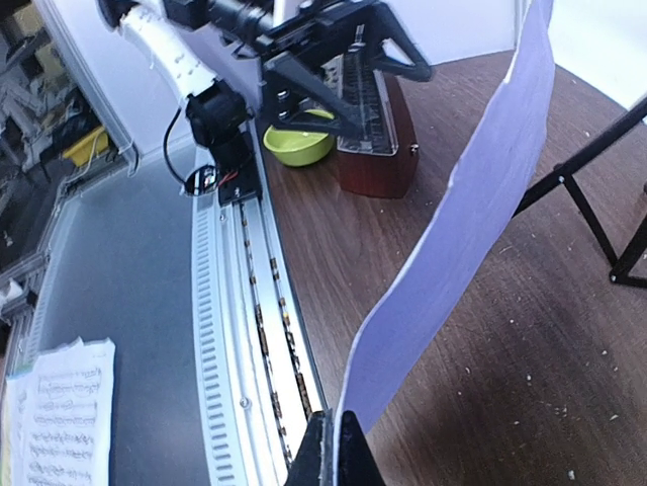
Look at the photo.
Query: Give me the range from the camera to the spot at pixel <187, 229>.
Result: Approx. 497 mm
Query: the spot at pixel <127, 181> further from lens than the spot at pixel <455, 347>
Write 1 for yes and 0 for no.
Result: 1
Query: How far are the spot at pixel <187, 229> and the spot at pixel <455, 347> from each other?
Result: Approx. 408 mm
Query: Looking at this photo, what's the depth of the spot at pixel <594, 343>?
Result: Approx. 261 mm
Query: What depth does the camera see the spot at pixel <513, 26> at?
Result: Approx. 692 mm
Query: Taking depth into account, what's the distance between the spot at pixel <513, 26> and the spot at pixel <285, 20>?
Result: Approx. 804 mm
